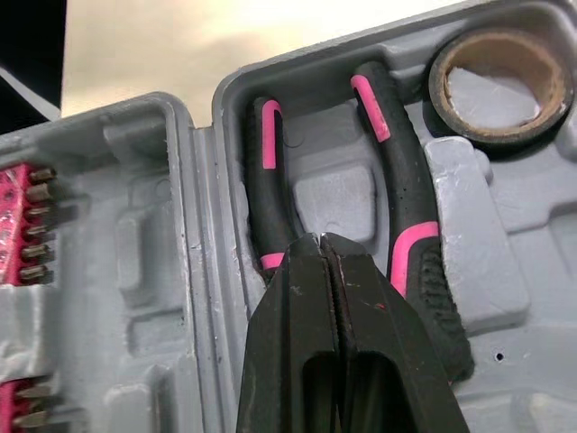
Can the hand, opened 20 mm, get around the dark tape roll seen at <511, 50>? Return a boolean. Answer: false
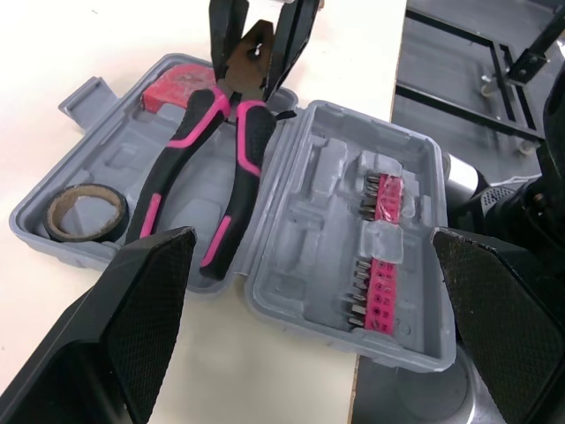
Can the hand, opened 70 mm, get around the tape roll seen at <64, 200>? Return a boolean. Answer: true
